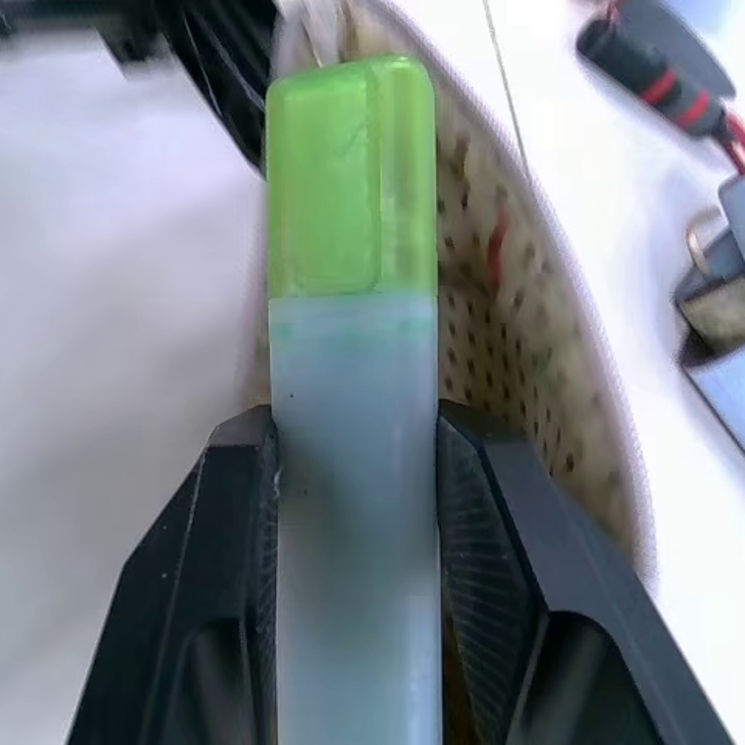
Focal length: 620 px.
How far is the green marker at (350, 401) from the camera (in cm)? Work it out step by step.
Actual size ~ 2.4 cm
Edges: (273, 402), (436, 400)
Size in the image = sqrt((436 - 273)**2 + (402 - 400)**2) = 163 px
Distance from the camera = focal length * actual size / size in the image = 620 * 2.4 / 163 = 9.1 cm
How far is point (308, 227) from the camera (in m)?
0.090
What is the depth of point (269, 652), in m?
0.066
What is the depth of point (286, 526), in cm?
9.1
